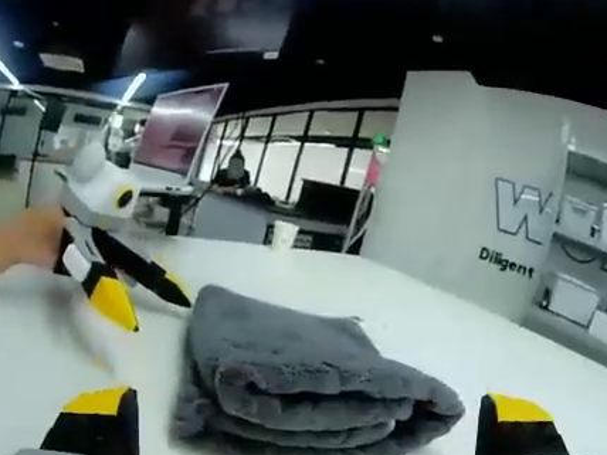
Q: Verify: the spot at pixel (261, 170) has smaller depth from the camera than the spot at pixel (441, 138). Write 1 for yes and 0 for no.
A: 0
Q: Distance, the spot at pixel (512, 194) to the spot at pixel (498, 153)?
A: The distance is about 0.39 meters.
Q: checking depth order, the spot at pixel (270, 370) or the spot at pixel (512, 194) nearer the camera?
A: The spot at pixel (270, 370), I think.
